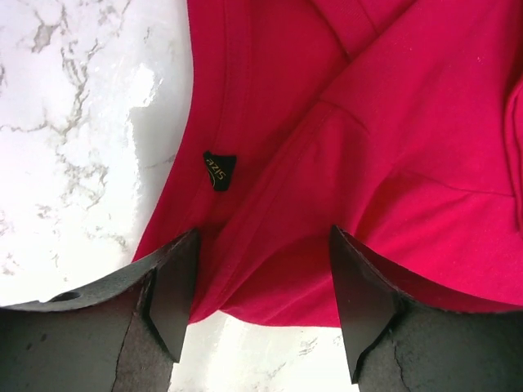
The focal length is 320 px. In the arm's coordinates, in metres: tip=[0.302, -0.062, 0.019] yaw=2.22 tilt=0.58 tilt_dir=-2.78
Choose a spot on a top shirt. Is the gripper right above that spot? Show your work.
Top shirt: at (368, 116)
Where the gripper would land: (262, 237)
Offset right in the image ≈ 0.046 m
Offset up in the image ≈ 0.054 m
Image right, in the arm's axes = (cos(yaw), sin(yaw)) = (cos(2.22), sin(2.22)) = (-0.605, 0.797)
Image up, in the arm's axes = (-sin(yaw), cos(yaw)) = (-0.797, -0.605)
Move = offset right · image right + offset up · image up = 0.046 · (-0.605, 0.797) + 0.054 · (-0.797, -0.605) = (-0.071, 0.004) m
Target = tip + move = (0.302, -0.062) + (-0.071, 0.004) = (0.231, -0.058) m
Length of the move = √((-0.071)² + 0.004²) = 0.071 m
Lined up (within 0.02 m)? 0.071 ≥ 0.02, so no
